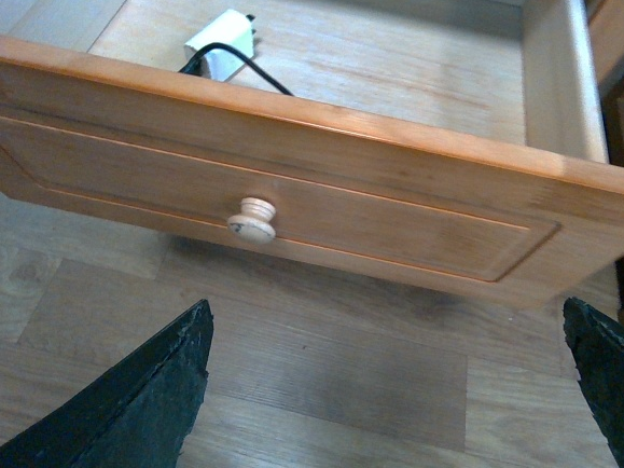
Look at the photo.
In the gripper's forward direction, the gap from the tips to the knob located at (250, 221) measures 11cm.
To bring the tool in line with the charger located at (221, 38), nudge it left.
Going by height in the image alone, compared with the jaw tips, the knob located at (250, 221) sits higher.
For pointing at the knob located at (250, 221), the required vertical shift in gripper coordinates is down.
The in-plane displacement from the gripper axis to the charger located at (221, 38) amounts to 10cm left and 3cm up.
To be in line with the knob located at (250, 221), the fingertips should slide 6cm left.
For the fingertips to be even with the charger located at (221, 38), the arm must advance 25cm.
